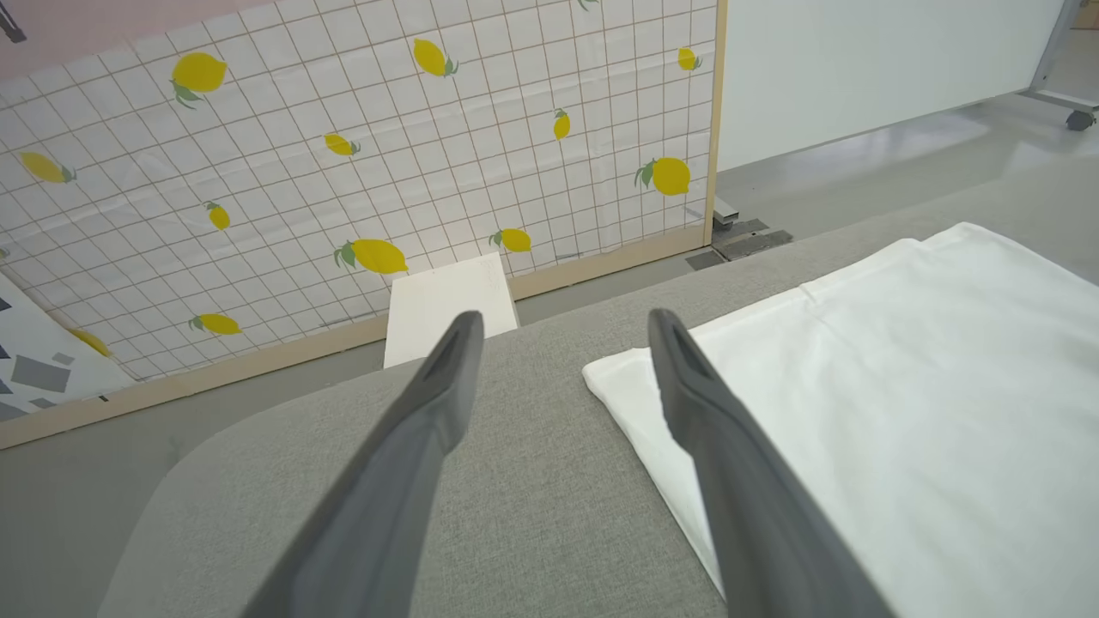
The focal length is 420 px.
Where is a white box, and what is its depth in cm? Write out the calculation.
Location: (446, 300)
Edges: (388, 324), (508, 288)
Size in pixels = √((508 − 388)² + (324 − 288)²) = 125 px
True size ≈ 21.5 cm
Distance = focal length × true size ÷ size in pixels = 420 × 21.5 ÷ 125 = 72.2 cm
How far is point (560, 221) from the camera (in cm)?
82.2
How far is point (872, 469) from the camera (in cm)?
20.9
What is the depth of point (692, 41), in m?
0.678
